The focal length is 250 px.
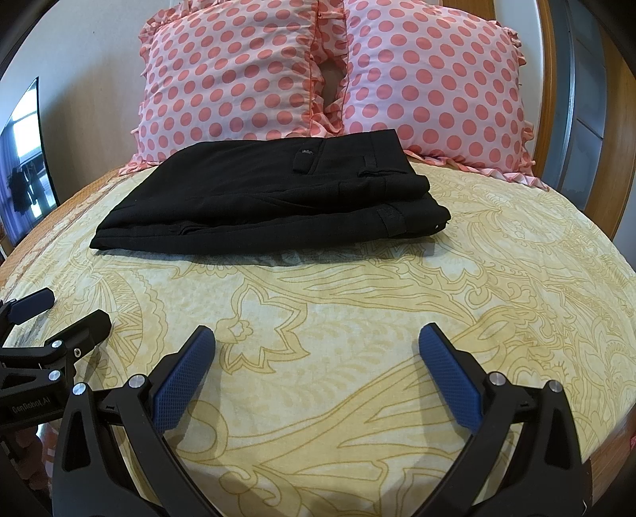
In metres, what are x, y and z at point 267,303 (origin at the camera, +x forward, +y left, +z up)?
(0.131, 0.028, -0.025)

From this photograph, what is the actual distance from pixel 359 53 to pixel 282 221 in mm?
397

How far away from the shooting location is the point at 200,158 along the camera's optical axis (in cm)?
28.9

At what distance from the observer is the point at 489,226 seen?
0.20 meters

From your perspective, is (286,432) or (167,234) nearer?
(286,432)

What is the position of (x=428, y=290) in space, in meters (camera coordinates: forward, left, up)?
(0.136, -0.066, -0.019)

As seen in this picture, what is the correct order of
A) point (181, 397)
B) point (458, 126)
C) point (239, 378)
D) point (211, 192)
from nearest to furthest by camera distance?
point (181, 397), point (239, 378), point (211, 192), point (458, 126)

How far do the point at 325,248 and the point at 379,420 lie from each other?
117mm

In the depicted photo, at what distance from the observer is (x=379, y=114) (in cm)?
35.3

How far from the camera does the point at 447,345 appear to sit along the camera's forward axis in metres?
0.08

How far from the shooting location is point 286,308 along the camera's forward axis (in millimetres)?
129

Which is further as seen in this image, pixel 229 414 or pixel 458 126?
pixel 458 126

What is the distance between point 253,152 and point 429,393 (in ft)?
0.98

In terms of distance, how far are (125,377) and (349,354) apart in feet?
0.39

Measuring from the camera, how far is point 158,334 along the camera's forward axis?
110 mm

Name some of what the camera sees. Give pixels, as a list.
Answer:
- dark screen [24,159]

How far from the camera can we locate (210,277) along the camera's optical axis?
5.80 inches

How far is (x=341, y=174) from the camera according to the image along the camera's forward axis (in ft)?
0.71
